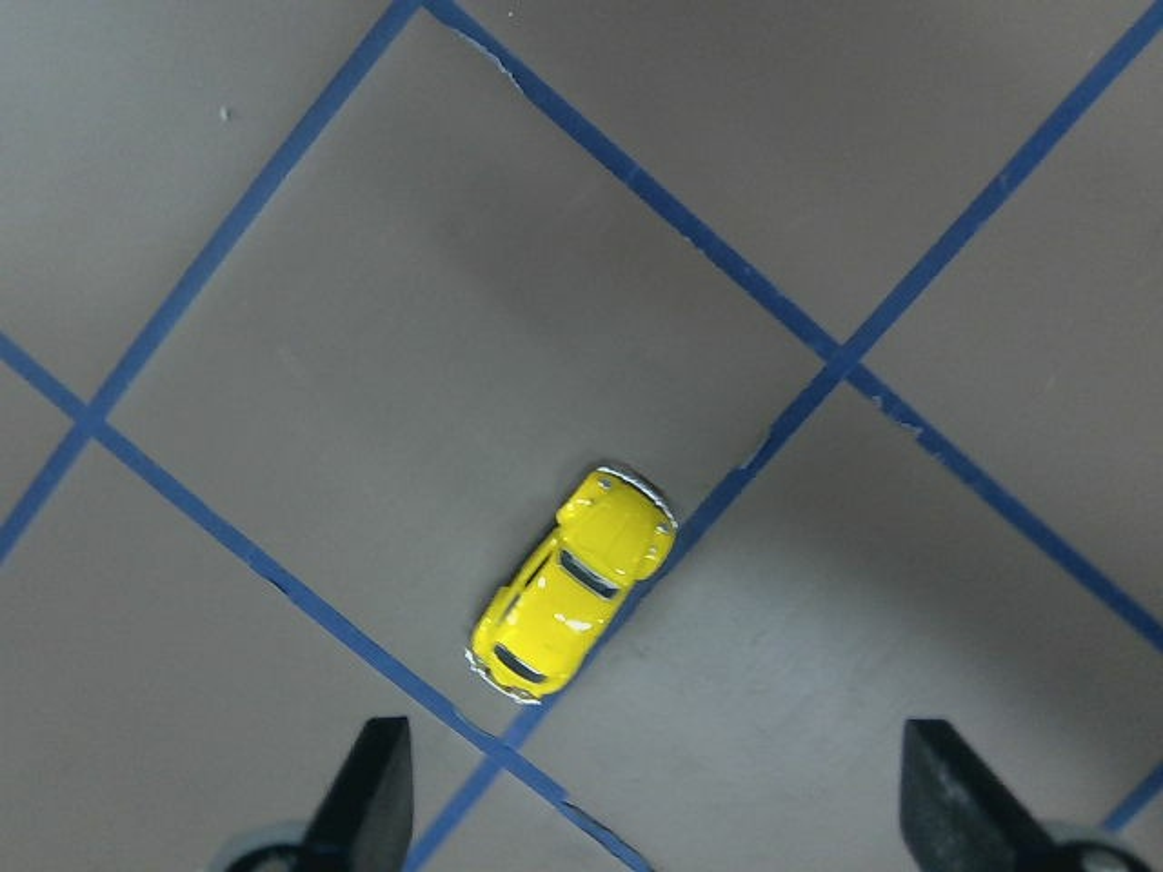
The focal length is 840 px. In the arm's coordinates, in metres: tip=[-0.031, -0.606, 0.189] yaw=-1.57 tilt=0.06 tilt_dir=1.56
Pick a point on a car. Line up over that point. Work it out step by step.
Car: at (615, 527)
Spot straight below the gripper: (645, 524)
Gap right in the picture ≈ -0.013 m
Gap up in the picture ≈ -0.001 m
Picture right, in the arm's axes = (cos(yaw), sin(yaw)) = (cos(-1.57), sin(-1.57)) = (0.001, -1.000)
Picture up, in the arm's axes = (-sin(yaw), cos(yaw)) = (1.000, 0.001)
Move = gap right × picture right + gap up × picture up = -0.013 × (0.001, -1.000) + (-0.001) × (1.000, 0.001) = (-0.001, 0.013) m
New position = tip + move = (-0.031, -0.606) + (-0.001, 0.013) = (-0.032, -0.593) m
Distance to move = √((-0.001)² + 0.013²) = 0.013 m
Lined up before moving (within 0.02 m)? 0.013 < 0.02, so yes
